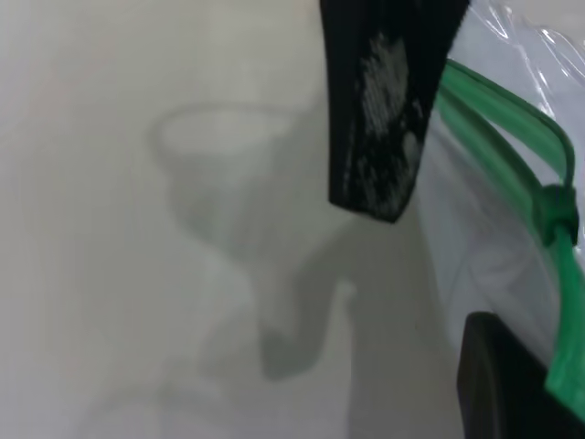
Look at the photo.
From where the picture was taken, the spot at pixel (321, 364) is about 217 mm away.
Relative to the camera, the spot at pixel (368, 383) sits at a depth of 214 mm.
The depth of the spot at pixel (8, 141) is 267 mm.
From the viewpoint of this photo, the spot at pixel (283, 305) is 231 mm away.
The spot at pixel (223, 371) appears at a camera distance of 213 mm.
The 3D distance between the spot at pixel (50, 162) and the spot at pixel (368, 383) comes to 175 mm.
